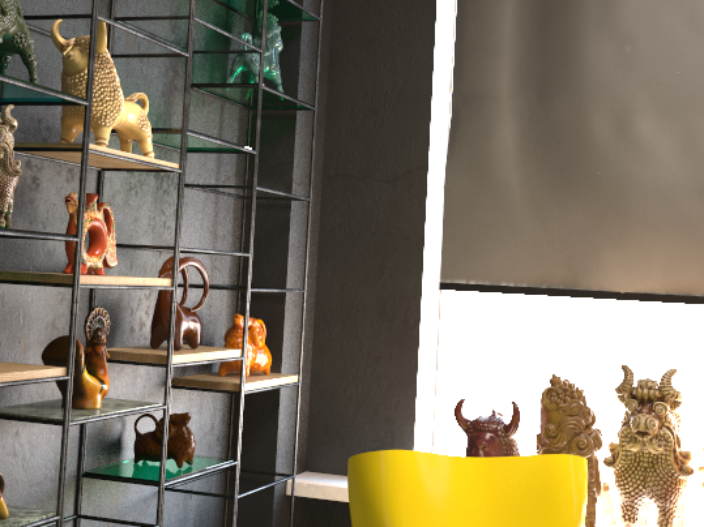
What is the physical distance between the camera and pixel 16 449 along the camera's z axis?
3.10m

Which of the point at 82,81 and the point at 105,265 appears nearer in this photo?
the point at 82,81

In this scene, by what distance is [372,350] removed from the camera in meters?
4.49

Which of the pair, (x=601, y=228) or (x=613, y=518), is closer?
(x=613, y=518)

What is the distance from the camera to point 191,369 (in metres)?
4.02

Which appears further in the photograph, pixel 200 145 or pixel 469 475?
pixel 200 145

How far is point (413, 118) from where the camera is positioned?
447cm

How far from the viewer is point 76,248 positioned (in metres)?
2.83

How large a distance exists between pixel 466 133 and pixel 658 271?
89 cm

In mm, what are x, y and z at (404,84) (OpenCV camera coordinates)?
(204, -702, 4484)

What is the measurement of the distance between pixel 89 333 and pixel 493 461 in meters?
1.13

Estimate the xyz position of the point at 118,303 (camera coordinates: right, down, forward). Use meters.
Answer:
(-0.71, 0.12, 3.54)

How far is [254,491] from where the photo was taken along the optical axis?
390 centimetres

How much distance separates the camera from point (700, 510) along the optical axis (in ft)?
13.7

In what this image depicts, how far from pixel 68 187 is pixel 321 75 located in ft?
5.04

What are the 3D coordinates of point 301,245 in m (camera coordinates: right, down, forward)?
(-0.19, -0.07, 4.42)

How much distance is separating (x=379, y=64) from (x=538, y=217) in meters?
0.88

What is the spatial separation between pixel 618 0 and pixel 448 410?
1737mm

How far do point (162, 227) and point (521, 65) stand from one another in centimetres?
153

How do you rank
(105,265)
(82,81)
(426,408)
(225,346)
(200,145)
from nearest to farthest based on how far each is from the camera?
(82,81) < (105,265) < (200,145) < (225,346) < (426,408)

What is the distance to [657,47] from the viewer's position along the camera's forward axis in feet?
13.6

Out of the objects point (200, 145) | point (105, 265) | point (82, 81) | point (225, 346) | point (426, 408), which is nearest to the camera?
point (82, 81)

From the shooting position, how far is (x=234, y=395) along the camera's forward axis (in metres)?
4.33
